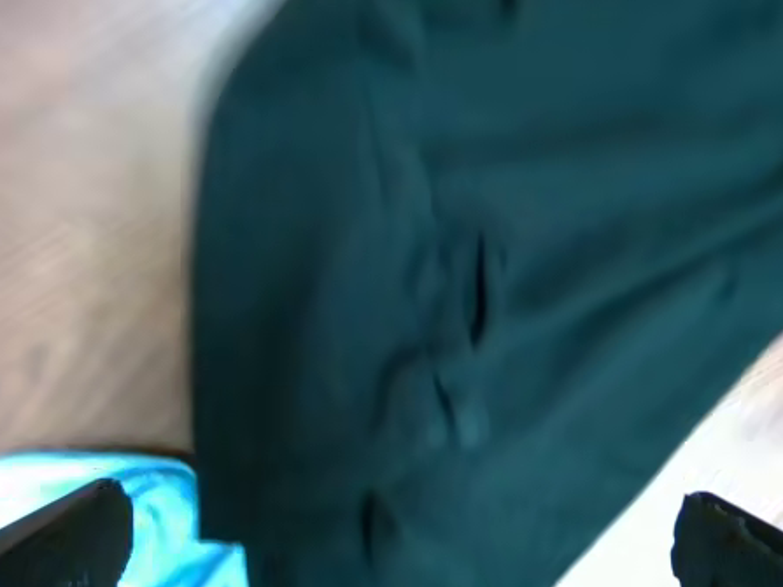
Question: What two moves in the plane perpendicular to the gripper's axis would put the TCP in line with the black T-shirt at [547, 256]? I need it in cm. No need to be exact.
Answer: right: 7 cm, then down: 3 cm

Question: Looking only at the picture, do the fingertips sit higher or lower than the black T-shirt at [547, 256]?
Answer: lower

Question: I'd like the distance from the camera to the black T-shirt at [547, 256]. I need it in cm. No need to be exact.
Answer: 28 cm

